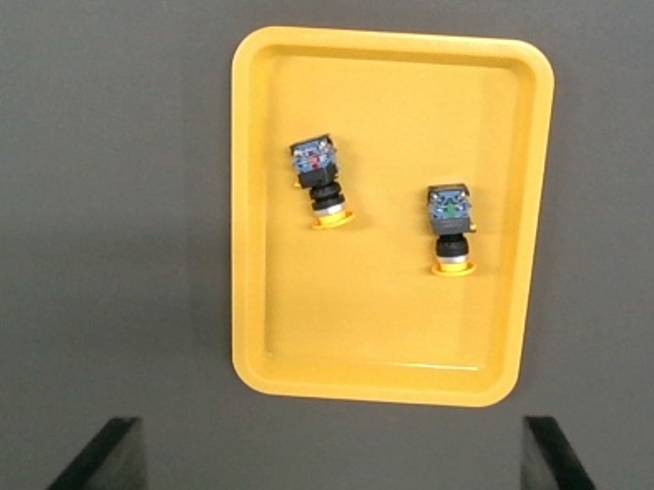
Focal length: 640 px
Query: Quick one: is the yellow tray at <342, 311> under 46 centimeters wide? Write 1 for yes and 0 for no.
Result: 1
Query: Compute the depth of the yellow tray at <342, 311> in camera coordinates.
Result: Roughly 610 millimeters from the viewpoint.
